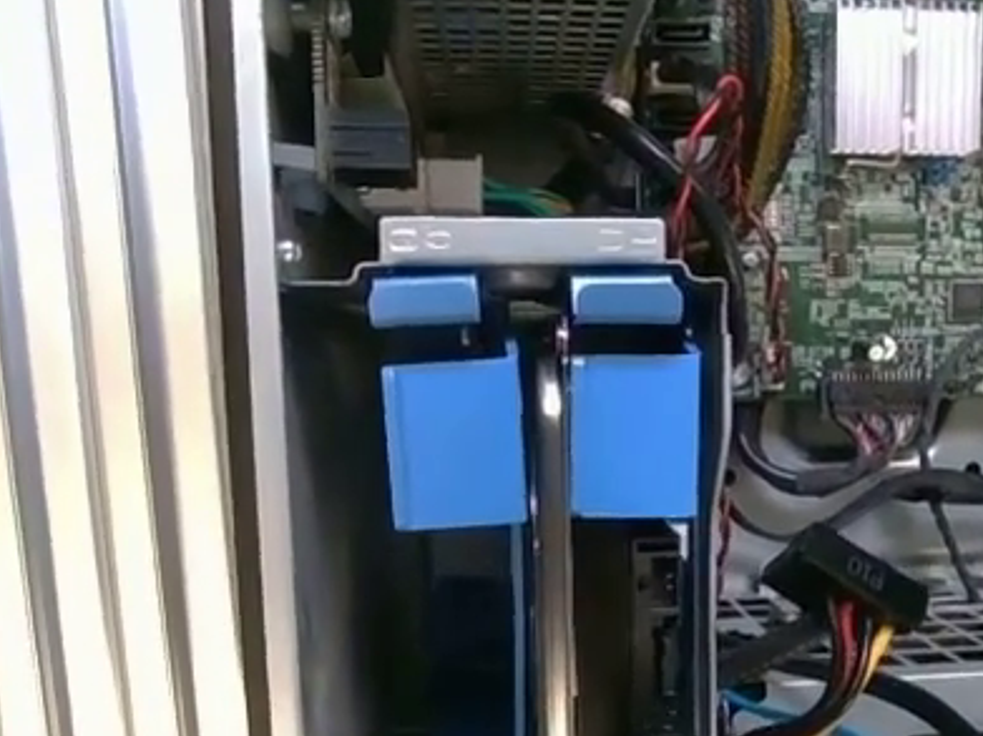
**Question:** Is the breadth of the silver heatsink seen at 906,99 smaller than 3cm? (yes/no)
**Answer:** No

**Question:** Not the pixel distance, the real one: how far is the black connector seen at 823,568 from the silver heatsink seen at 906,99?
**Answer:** About 18.8cm

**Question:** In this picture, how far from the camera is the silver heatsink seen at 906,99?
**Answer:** About 28.9cm

